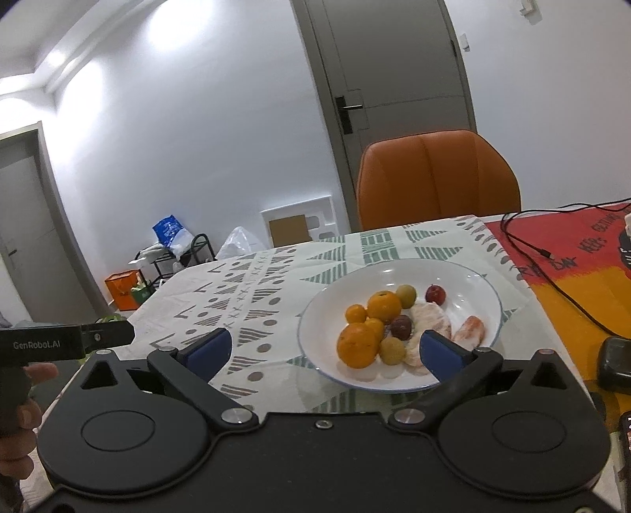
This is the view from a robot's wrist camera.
I want to know how far the spot at (558,212) is from the camera. About 0.46 m.
How far off is the spot at (337,77) from whoever took this picture? About 1.46 m.
Can you estimate how far the spot at (166,32) is from the spot at (338,102)? About 1.35 m.
is the spot at (324,115) behind the spot at (406,263) depth-wise
(yes/no) Yes.
please estimate depth for the spot at (338,102) About 1.52 m.
So is the spot at (166,32) further from the camera than 0.94 m, would you say? (yes/no) Yes.
